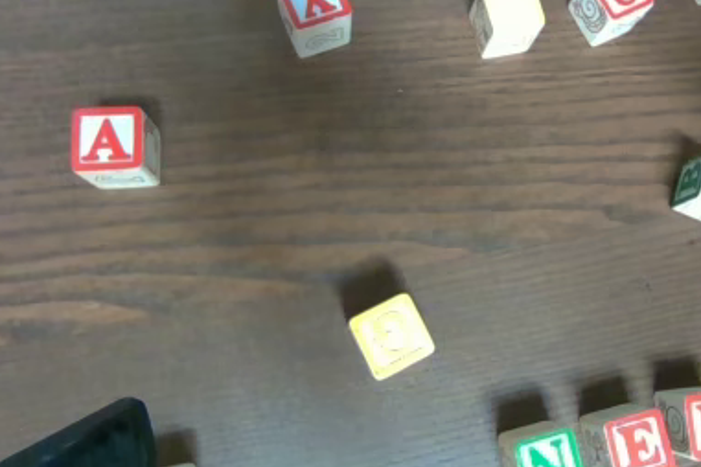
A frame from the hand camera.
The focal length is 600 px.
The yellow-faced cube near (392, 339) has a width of 30 millimeters.
